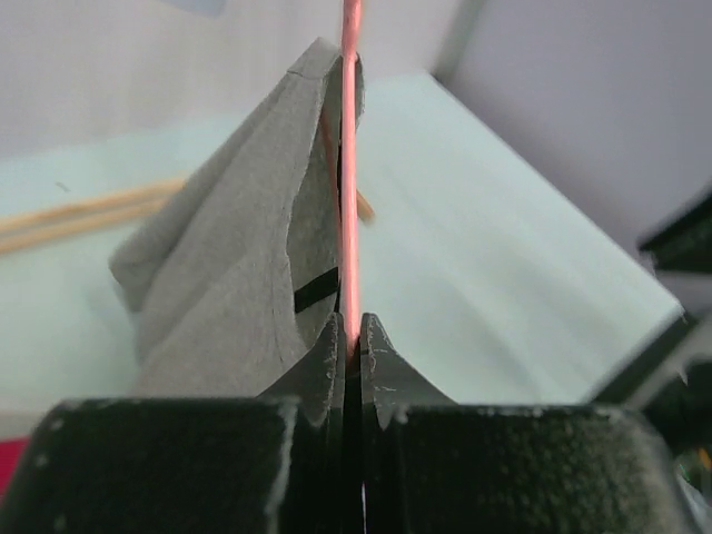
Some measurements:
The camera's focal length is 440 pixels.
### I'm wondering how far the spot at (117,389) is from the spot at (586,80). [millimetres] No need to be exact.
881 mm

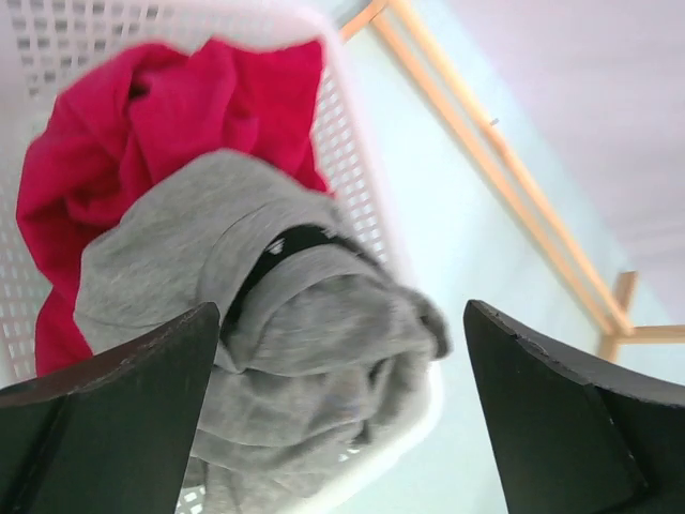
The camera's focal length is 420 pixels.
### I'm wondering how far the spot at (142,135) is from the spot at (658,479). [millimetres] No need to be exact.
226 mm

